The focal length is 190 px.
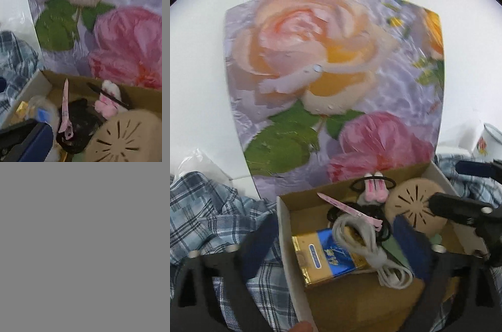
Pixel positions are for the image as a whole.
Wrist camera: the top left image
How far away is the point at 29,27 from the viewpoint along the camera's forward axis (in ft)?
1.318

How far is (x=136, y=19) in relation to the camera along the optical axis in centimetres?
16.2

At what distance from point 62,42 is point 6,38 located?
17.3 centimetres

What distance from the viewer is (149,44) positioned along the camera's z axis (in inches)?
6.60

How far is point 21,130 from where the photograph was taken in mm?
119

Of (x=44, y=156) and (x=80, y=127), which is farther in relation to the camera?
(x=80, y=127)

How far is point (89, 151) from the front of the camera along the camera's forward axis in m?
0.164

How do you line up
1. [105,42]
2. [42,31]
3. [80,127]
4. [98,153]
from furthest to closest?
[42,31]
[105,42]
[80,127]
[98,153]

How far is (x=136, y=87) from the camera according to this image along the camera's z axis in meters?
0.184

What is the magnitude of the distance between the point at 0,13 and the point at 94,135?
1.394 feet

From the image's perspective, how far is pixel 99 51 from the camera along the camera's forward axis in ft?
0.718

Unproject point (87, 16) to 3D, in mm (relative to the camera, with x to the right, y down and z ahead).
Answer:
(5, -72, 200)

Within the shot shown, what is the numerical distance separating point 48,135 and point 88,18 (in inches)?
5.54

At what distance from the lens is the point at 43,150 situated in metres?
0.100

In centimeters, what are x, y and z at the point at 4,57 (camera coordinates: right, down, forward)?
(-15.9, -4.5, 35.9)

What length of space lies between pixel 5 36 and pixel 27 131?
0.298 meters

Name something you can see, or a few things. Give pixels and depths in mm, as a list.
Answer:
- pink hair clip (65,111): 191 mm

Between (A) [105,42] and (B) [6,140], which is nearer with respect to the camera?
(B) [6,140]
